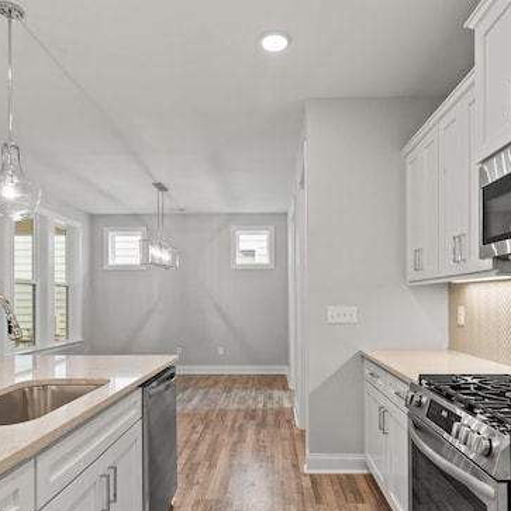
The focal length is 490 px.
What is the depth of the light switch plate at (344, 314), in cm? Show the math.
Endpoints: (326, 314), (357, 314)
Physical size: about 22.7 cm
Size in pixels = 357 - 326 = 31 px
Distance = focal length * physical size / size in pixels = 490 * 22.7 / 31 = 358.8 cm
